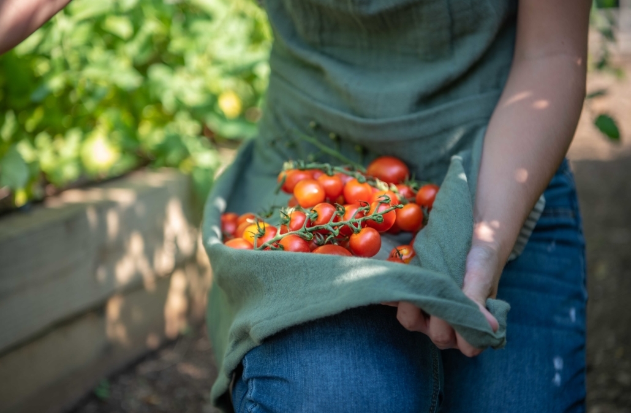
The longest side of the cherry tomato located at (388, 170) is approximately 4.0cm.
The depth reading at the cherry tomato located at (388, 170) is 80.6cm.
